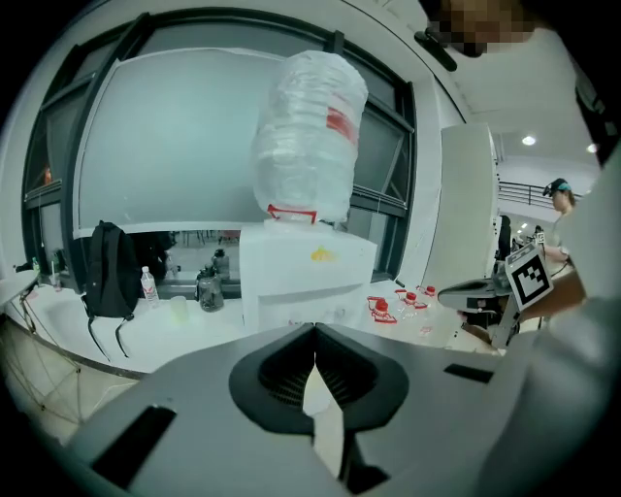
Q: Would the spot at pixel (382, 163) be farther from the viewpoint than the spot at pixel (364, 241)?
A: yes
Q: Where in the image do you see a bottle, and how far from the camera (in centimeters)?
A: (309, 137), 23.2 cm
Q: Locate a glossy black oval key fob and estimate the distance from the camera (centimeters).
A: I can't tell, because I don't see any glossy black oval key fob.
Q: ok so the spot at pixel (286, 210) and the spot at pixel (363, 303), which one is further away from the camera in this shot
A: the spot at pixel (363, 303)
